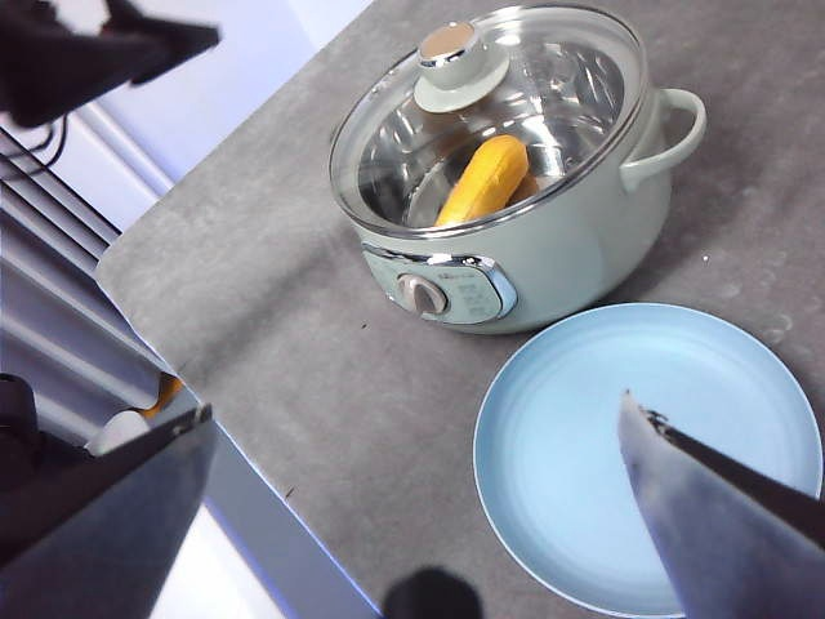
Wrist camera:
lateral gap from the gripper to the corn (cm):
4.6 right
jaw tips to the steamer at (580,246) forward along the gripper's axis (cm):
25.0
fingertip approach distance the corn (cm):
34.7
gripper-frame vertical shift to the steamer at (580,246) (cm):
2.7 down
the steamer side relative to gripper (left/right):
right
